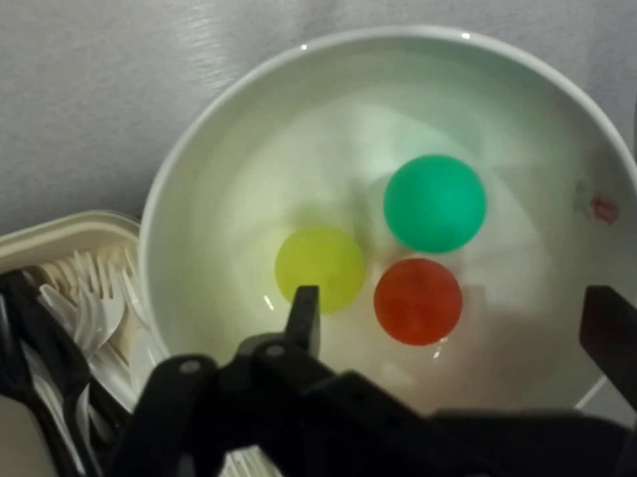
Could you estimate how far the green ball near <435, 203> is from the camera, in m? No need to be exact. 0.19 metres.
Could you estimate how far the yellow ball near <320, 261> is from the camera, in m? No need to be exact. 0.20 metres.
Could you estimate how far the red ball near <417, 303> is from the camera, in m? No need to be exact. 0.21 metres.
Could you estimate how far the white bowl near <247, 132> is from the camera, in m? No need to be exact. 0.18 metres.
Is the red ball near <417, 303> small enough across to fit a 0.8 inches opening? No.
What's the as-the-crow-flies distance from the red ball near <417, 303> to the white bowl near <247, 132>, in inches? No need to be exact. 4 inches.
